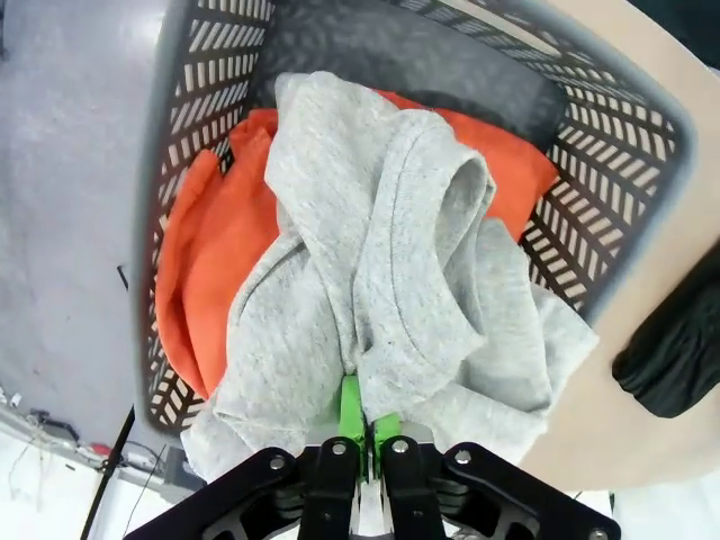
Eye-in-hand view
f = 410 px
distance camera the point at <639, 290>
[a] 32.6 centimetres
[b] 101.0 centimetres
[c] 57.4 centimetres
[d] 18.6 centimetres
[a]
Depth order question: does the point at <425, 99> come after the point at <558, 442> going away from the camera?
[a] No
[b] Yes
[a]
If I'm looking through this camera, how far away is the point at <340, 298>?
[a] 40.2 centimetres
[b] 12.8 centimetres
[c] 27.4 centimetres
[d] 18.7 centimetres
[b]
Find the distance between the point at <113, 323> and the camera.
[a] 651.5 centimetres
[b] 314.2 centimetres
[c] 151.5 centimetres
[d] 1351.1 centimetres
[c]
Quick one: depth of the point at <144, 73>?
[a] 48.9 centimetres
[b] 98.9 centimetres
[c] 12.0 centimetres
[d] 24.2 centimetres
[b]
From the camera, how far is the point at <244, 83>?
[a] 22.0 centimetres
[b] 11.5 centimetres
[a]
